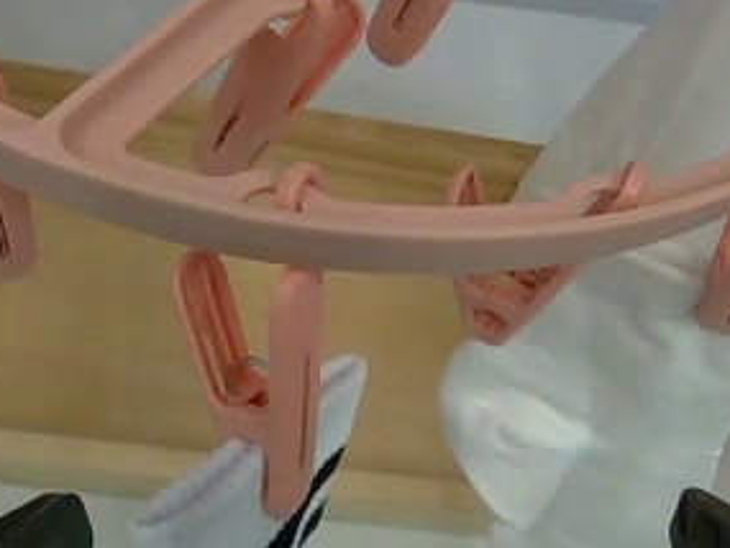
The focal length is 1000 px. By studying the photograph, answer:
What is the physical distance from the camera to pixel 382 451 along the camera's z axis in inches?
22.61

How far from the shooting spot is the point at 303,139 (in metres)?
0.622

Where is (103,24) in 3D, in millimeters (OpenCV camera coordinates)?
(-172, -163, 681)

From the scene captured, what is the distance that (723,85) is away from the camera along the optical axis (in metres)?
0.458

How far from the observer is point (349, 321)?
60.9 centimetres

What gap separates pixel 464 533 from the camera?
0.562 meters

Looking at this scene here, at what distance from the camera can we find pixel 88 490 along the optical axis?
0.533 m

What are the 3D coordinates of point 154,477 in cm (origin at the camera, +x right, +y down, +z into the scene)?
(-10.7, 10.4, 50.1)

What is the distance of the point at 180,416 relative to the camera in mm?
563

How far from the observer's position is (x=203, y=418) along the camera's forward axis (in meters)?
0.565

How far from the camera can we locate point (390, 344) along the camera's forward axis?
23.86 inches

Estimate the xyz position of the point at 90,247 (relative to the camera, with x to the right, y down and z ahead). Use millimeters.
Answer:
(-163, -15, 600)
